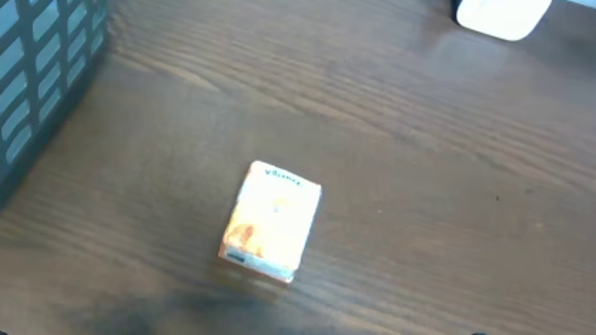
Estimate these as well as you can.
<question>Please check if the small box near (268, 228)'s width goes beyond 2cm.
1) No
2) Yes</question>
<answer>2) Yes</answer>
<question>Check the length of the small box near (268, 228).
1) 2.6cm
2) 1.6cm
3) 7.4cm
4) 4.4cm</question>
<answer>3) 7.4cm</answer>
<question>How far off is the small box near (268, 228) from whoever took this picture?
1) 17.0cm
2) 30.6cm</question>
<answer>2) 30.6cm</answer>
